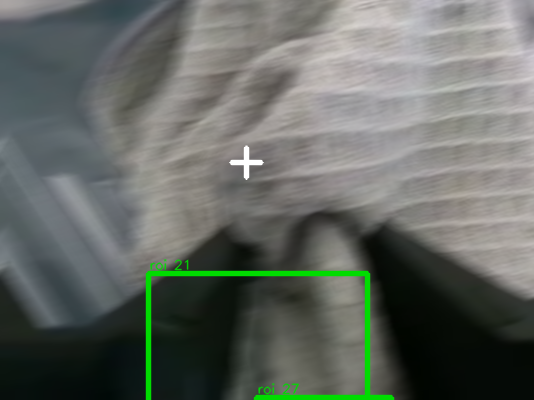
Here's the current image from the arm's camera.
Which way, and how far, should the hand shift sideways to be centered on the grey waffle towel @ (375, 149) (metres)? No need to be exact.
Just about 0.01 metres to the right.
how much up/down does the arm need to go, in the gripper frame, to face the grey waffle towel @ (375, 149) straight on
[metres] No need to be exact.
Move 0.03 metres up.
